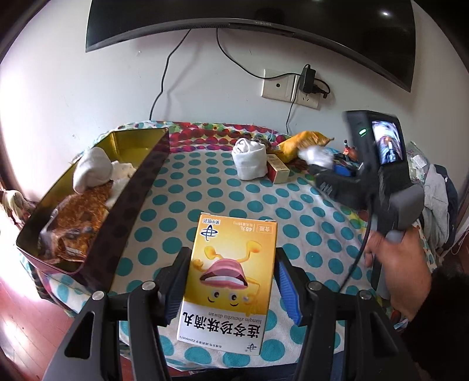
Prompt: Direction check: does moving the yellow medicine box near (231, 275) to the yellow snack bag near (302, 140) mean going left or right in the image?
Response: Right

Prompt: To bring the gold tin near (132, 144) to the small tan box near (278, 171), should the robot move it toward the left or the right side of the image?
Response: Right

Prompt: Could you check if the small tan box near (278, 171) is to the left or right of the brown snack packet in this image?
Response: Right

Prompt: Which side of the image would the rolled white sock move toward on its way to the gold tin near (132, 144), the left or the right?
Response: Left

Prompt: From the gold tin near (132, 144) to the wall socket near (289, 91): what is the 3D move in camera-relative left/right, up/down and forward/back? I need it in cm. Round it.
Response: Right: 39 cm; up: 17 cm; forward: 5 cm

